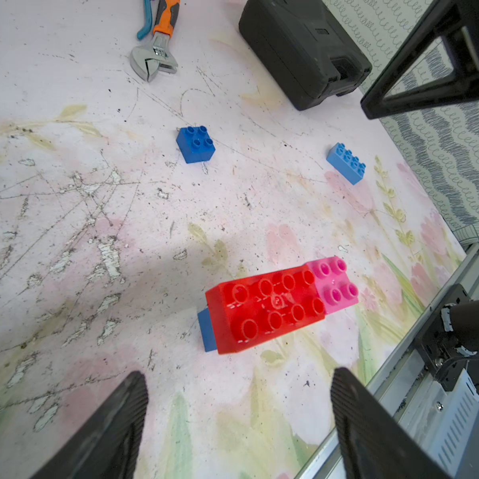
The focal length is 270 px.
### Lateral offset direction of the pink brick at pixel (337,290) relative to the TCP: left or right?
right

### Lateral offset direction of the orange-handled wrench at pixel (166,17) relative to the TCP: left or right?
left

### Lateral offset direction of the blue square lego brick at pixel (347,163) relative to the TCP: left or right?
right

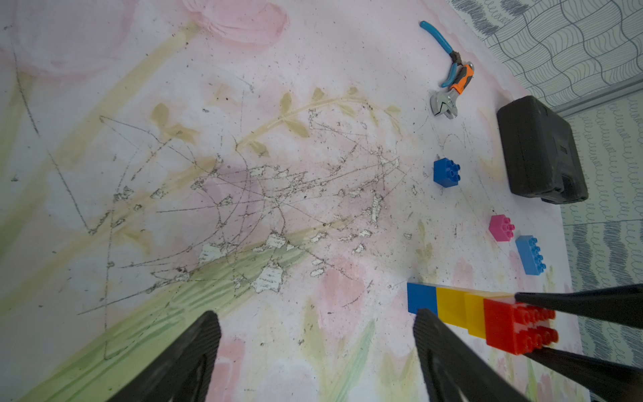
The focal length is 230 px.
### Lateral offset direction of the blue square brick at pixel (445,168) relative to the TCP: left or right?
right

